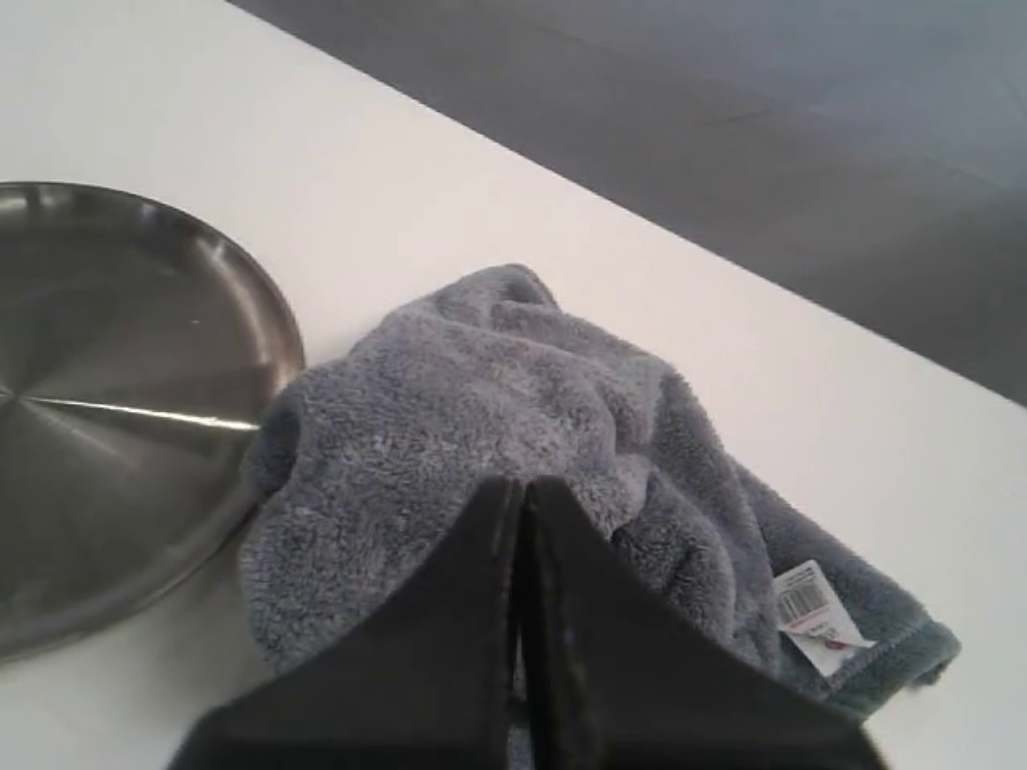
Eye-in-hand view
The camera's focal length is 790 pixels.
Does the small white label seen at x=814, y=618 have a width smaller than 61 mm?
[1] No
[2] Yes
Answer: [2] Yes
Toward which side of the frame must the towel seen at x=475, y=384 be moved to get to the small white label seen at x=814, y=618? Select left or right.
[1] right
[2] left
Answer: [1] right
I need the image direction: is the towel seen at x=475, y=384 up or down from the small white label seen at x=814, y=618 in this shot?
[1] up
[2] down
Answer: [1] up
